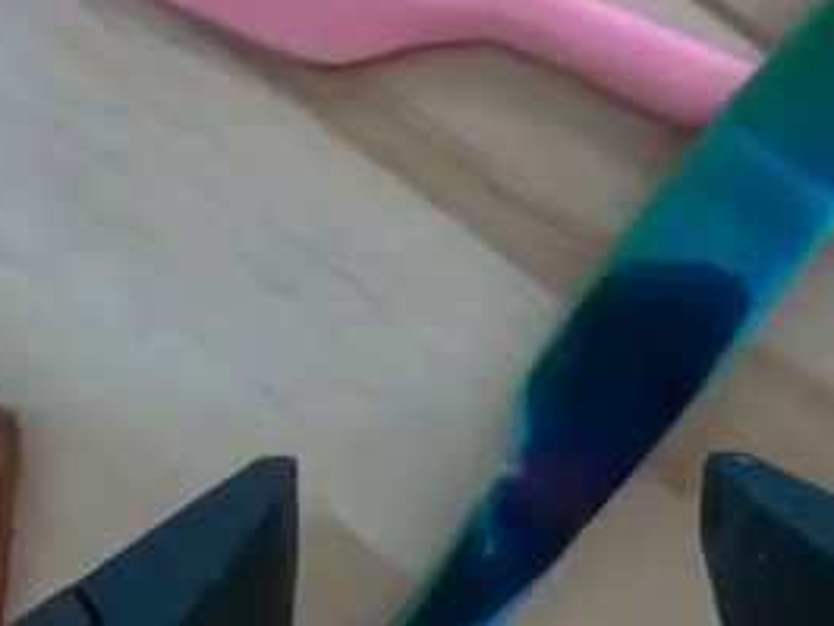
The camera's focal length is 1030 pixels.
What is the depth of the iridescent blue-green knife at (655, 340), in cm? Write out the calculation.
Actual span ≈ 1.9 cm
Endpoints: (589, 287), (707, 382)
Apparent span = √((707 - 589)² + (382 - 287)²) = 151 px
Distance = focal length · actual span / apparent span = 1030 · 1.9 / 151 = 13.0 cm
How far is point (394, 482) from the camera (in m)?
0.144
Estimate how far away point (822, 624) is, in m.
0.083
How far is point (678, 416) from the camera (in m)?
0.134
